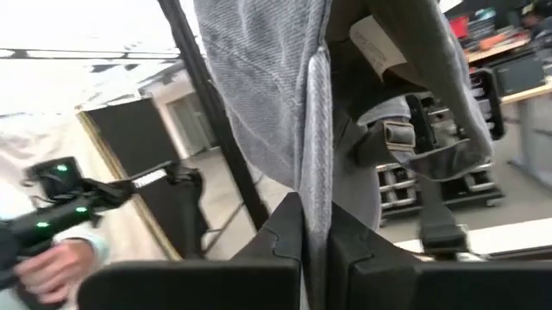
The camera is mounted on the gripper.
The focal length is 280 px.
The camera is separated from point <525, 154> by 7.3 ft.
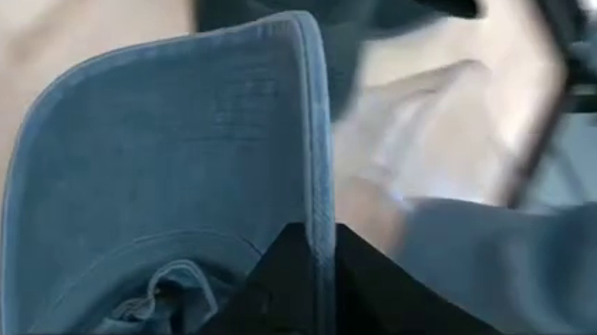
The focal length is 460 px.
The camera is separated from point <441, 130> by 1.6 ft.
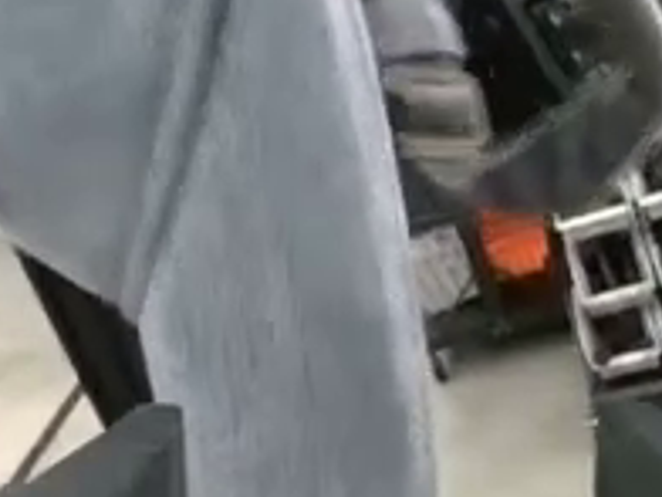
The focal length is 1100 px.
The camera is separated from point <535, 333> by 9.6 ft.
